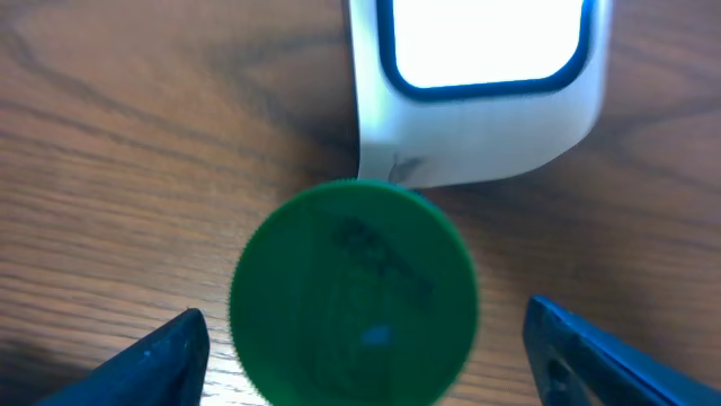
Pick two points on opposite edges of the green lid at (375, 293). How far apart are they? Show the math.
Actual size: about 6.6 cm
Opposite edges: (231, 293), (475, 293)
Apparent size = 475 - 231 = 244 px
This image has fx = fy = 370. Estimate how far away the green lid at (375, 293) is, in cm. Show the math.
Distance = focal length * actual size / apparent size = 370 * 6.6 / 244 = 10.0 cm
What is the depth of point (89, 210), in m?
0.169
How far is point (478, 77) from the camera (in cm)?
11.6
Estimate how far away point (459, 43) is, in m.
0.113
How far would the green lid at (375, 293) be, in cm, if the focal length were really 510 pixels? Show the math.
Distance = focal length * actual size / apparent size = 510 * 6.6 / 244 = 13.8 cm
